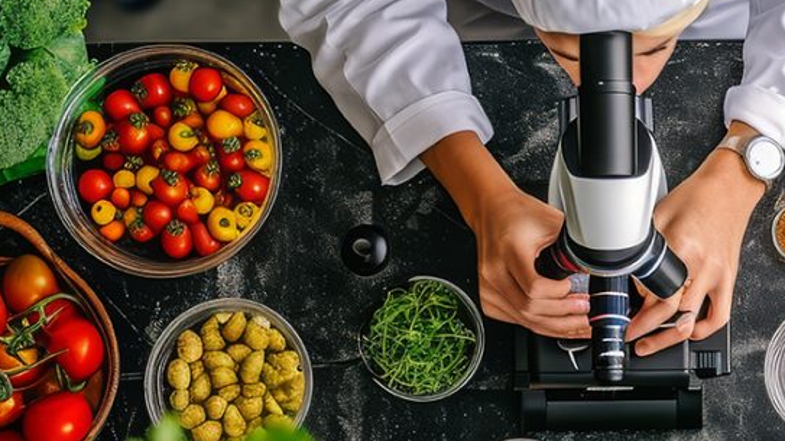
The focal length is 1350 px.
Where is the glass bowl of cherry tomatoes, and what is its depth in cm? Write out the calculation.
Position in the image: (164, 161)
Edge pixels: (97, 259), (229, 61)
Span in the image = √((229 − 97)² + (259 − 61)²) = 238 px
True span ≈ 21.3 cm
Depth = focal length × true span ÷ span in the image = 1350 × 21.3 ÷ 238 = 120.8 cm
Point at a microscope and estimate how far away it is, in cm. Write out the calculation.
Position in the image: (610, 268)
Edge pixels: (603, 35), (618, 427)
Span in the image = √((618 − 603)² + (427 − 35)²) = 392 px
True span ≈ 27.7 cm
Depth = focal length × true span ÷ span in the image = 1350 × 27.7 ÷ 392 = 95.4 cm
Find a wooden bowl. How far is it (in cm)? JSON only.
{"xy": [64, 281], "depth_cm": 119.7}
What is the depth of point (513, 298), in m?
1.137
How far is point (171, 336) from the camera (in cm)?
120.9
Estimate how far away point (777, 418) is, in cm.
123.2
